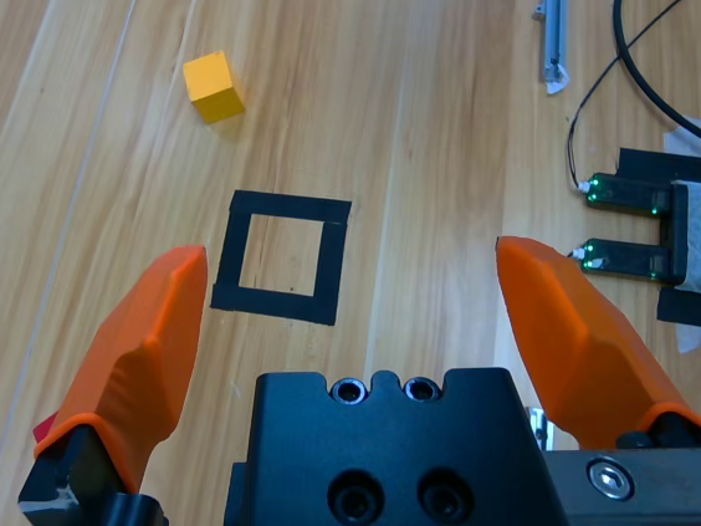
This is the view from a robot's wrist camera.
The square near (x=286, y=208) has a width of 100 mm.
Along the camera's viewing axis, the metal rail near (x=556, y=6) is 409 mm out.
The scene depth at the square near (x=286, y=208) is 410 mm.
